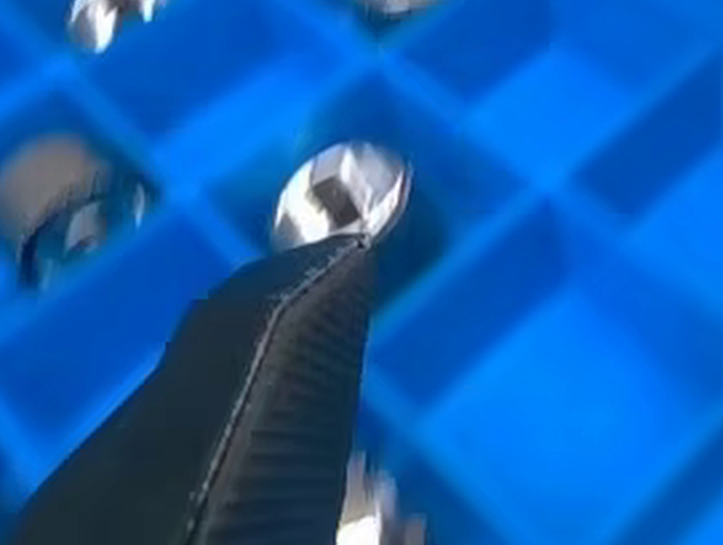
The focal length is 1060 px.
### What's the camera's distance to the surface at <300, 207>? No need to be exact.
about 23 centimeters

### the depth at the surface at <414, 463>? No need to be exact.
about 19 centimeters

### How far from the camera would you say the surface at <281, 36> is? No need to be exact.
about 28 centimeters

### the depth at the surface at <460, 124>? No need to be exact.
about 22 centimeters

### Let me check the distance from the surface at <281, 36> to the surface at <286, 215>. No need to be exact.
about 7 centimeters

### How far back from the lens is the surface at <665, 81>? No need to be exact.
about 21 centimeters

